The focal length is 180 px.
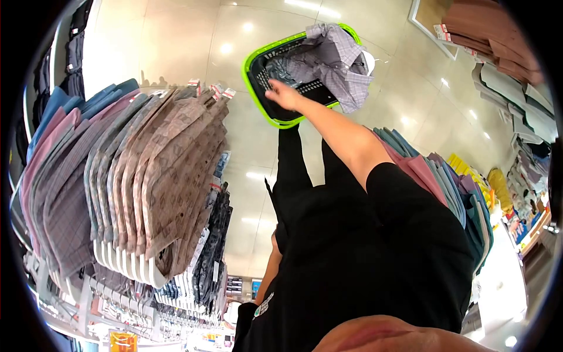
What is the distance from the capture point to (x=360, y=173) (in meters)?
0.347

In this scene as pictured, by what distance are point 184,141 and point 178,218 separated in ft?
0.653

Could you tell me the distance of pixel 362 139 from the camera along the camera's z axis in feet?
1.158

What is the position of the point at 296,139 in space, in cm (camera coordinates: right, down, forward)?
(5.8, -24.8, 100.3)

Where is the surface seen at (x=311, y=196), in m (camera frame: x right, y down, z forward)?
(0.088, 0.047, 0.635)

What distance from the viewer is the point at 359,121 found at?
1.251m

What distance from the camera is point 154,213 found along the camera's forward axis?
0.842 feet

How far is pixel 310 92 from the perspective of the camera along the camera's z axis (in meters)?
0.908

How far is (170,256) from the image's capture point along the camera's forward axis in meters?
0.376

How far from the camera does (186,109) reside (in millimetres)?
327

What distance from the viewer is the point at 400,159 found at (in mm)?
613

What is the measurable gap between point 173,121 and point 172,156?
0.265 feet

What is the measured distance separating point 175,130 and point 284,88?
0.362 meters

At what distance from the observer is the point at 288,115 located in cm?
73.8

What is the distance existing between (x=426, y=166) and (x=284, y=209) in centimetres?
55.7

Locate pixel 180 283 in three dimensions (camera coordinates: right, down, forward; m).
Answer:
(-0.445, 0.419, 0.571)
